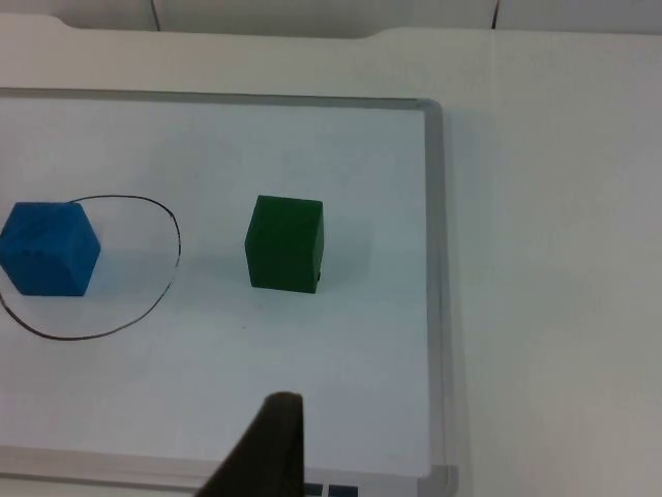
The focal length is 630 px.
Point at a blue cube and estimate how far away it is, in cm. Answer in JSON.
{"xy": [49, 243], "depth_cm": 44.2}
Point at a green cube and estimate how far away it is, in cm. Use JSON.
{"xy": [283, 243], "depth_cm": 43.7}
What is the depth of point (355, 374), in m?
0.43
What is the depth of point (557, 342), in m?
0.44
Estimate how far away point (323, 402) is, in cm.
41.4
